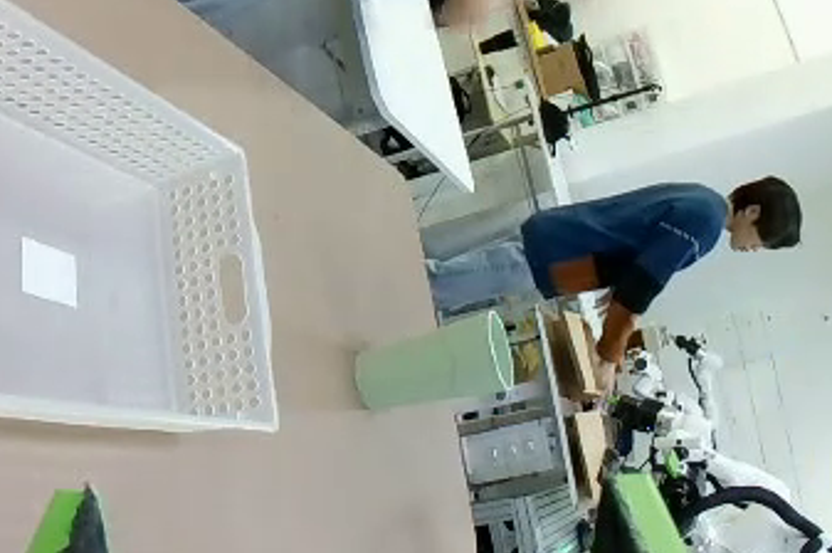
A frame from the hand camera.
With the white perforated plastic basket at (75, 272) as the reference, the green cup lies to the right in the picture.
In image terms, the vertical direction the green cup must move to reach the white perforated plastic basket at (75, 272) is up.
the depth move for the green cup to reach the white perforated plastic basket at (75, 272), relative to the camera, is closer
